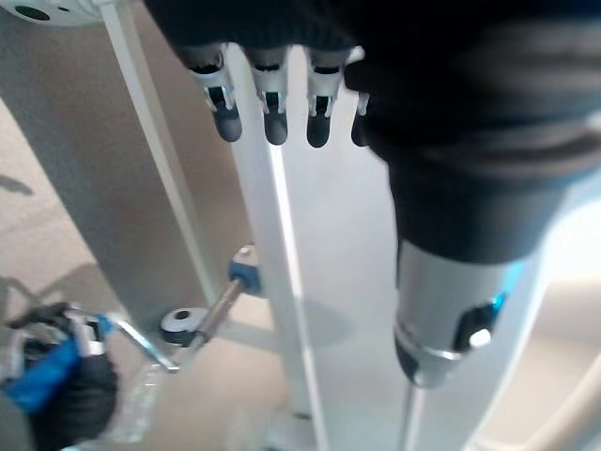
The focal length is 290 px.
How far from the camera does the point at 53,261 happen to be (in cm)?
51.7

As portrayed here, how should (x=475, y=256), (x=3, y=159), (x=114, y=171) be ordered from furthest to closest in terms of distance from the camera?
(x=114, y=171), (x=3, y=159), (x=475, y=256)

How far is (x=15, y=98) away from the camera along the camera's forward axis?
438 mm

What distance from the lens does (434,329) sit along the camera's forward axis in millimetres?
79

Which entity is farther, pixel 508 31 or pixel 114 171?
pixel 114 171

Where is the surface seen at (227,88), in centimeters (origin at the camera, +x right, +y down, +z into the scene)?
(-3.7, -7.1, 13.8)

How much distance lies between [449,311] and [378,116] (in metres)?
0.05

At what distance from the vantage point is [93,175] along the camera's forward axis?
1.807 ft

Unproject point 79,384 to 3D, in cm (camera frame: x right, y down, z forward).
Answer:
(-18.4, 11.7, 23.7)

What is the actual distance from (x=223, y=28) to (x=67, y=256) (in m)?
0.63

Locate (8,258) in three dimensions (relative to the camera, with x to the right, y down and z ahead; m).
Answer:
(-0.470, 0.029, 0.459)

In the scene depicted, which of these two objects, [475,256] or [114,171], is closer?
[475,256]

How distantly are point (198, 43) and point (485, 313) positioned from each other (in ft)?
0.34

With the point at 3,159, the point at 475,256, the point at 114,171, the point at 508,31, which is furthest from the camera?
the point at 114,171

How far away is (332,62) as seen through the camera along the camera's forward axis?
12.0cm

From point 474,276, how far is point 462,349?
26 millimetres

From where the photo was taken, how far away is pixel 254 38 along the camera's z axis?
7.4 centimetres

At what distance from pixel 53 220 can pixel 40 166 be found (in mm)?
90

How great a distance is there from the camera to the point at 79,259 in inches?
21.90

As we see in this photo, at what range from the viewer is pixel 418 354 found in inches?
3.46

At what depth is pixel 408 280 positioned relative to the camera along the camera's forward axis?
0.255 ft

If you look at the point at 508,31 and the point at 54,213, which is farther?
the point at 54,213

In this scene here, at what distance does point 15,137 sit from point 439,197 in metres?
0.63
